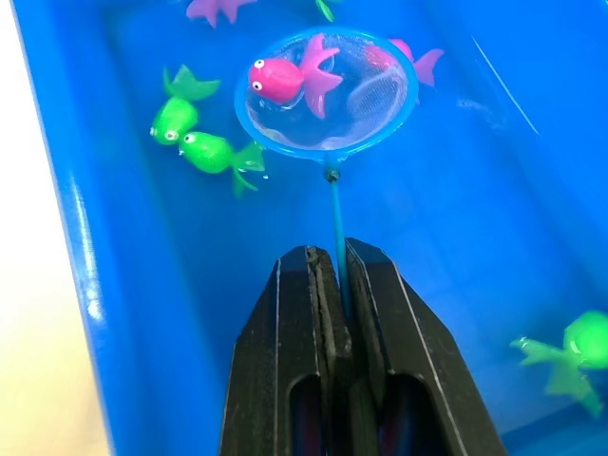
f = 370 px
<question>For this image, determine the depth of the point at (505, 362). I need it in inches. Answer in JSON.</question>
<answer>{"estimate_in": 5.6}</answer>
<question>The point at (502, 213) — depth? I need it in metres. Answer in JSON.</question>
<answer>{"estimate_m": 0.164}</answer>
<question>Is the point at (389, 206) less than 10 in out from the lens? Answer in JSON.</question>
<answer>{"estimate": true}</answer>
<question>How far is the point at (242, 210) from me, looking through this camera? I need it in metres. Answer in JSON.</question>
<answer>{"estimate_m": 0.162}</answer>
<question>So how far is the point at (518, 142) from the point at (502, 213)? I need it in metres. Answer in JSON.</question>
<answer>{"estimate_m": 0.036}</answer>
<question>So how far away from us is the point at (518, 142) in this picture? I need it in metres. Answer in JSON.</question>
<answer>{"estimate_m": 0.171}</answer>
